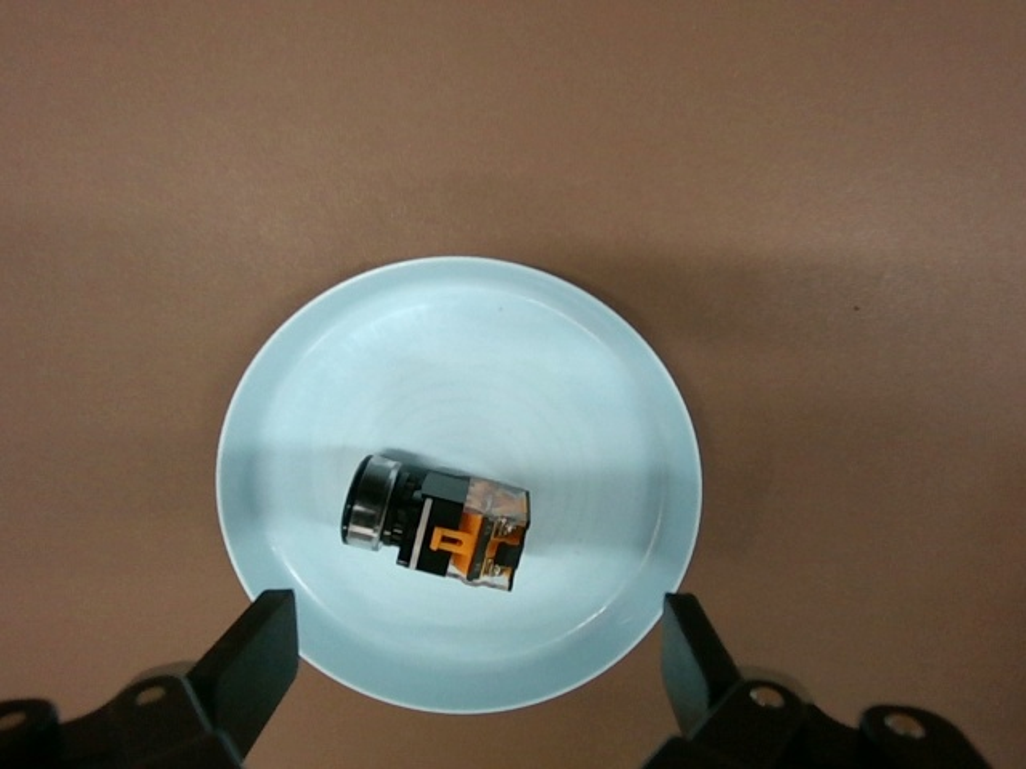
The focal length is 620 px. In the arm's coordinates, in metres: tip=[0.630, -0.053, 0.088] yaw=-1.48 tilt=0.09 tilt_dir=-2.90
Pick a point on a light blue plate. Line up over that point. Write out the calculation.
Light blue plate: at (483, 367)
Going straight down, the gripper lands at: (487, 535)
Offset right in the image ~ -0.001 m
Offset up in the image ~ 0.057 m
Image right, in the arm's axes = (cos(yaw), sin(yaw)) = (cos(-1.48), sin(-1.48)) = (0.091, -0.996)
Image up, in the arm's axes = (-sin(yaw), cos(yaw)) = (0.996, 0.091)
Move = offset right * image right + offset up * image up = -0.001 * (0.091, -0.996) + 0.057 * (0.996, 0.091) = (0.057, 0.006) m
Goal = tip + move = (0.630, -0.053) + (0.057, 0.006) = (0.687, -0.047) m
Distance to move = sqrt(0.057**2 + 0.006**2) = 0.057 m
Lined up before moving (within 0.02 m)? 0.057 >= 0.02, so no
